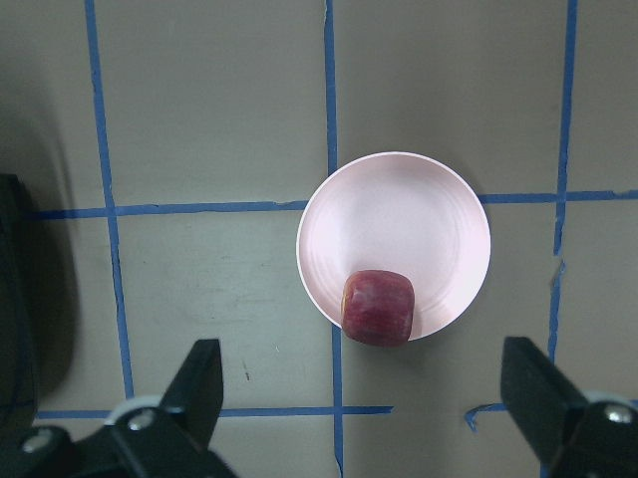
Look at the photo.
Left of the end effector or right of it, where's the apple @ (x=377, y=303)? Right.
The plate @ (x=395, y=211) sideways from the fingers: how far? 5.2 cm right.
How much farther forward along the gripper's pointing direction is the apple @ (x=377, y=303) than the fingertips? 26.5 cm.
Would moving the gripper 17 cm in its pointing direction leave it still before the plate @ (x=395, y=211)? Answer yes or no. Yes.
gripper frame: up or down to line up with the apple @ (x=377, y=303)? Down.
